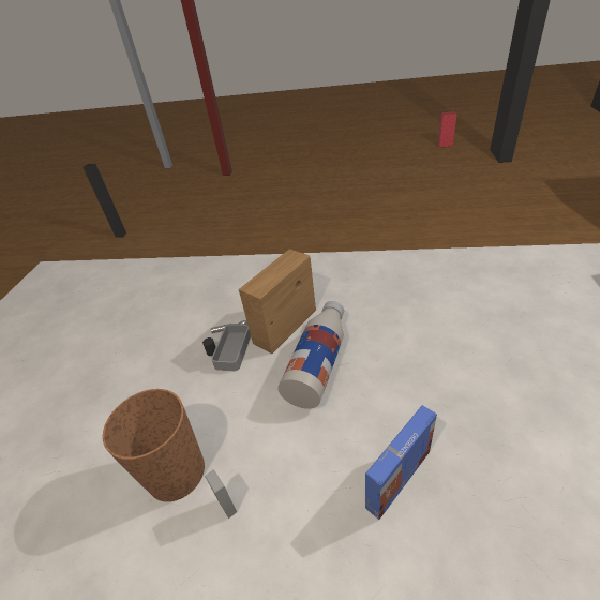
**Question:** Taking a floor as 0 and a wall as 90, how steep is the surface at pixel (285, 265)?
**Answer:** About 0°

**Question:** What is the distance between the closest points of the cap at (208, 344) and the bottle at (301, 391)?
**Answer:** About 12 cm

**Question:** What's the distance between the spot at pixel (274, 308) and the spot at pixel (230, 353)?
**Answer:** About 10 cm

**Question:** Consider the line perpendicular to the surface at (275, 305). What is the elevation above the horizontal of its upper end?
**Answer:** About 0°

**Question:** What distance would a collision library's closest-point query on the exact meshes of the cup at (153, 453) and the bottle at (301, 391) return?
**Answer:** About 11 cm

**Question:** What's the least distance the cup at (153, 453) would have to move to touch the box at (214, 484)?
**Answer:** About 3 cm

